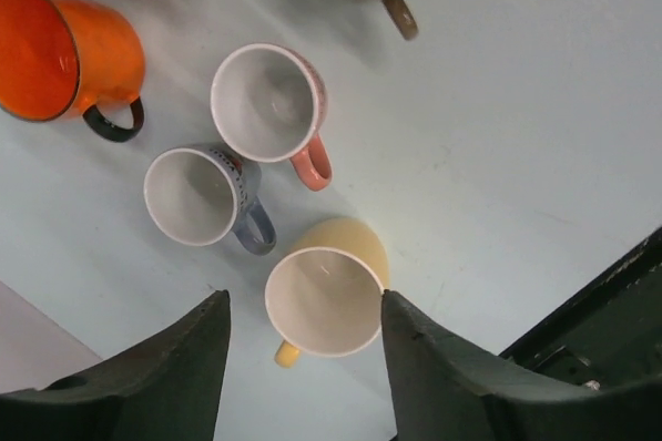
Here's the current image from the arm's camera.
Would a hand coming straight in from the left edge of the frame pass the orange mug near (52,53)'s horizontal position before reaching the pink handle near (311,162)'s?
Yes.
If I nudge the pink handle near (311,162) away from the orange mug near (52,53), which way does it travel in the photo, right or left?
Right.
